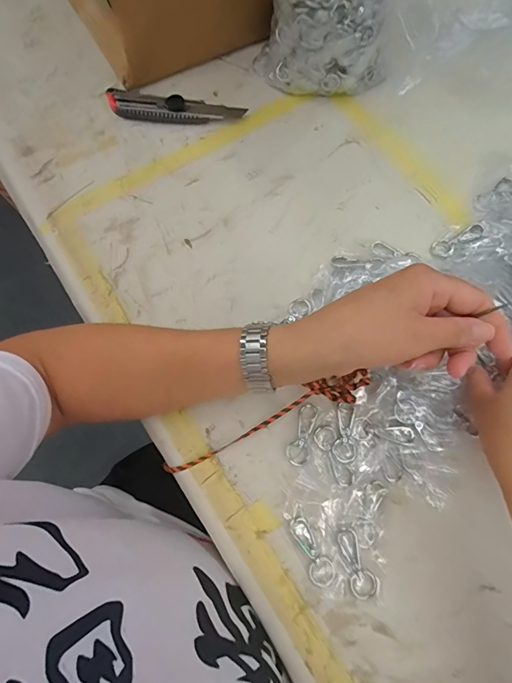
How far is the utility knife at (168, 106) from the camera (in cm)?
50.7
